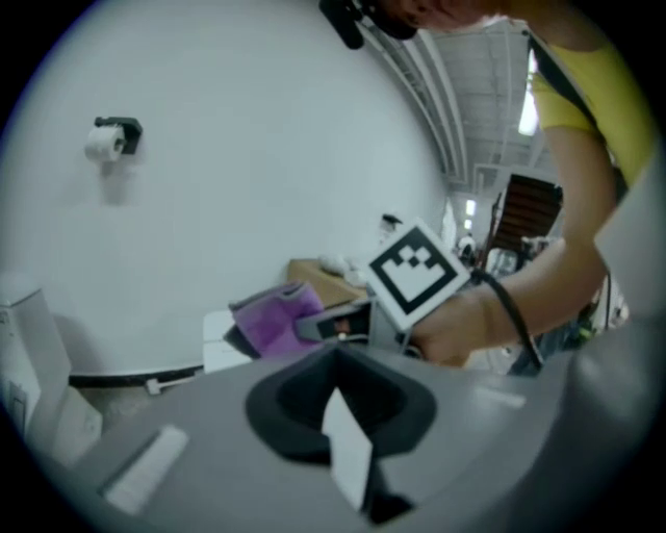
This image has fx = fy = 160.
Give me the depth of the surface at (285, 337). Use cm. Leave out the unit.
19.0
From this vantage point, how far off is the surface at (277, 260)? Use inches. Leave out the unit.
29.6
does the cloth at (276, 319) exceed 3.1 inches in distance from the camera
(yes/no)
Yes
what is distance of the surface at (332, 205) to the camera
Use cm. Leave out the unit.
90.0
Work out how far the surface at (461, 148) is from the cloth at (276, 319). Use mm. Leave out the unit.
3041
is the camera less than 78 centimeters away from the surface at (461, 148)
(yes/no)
No
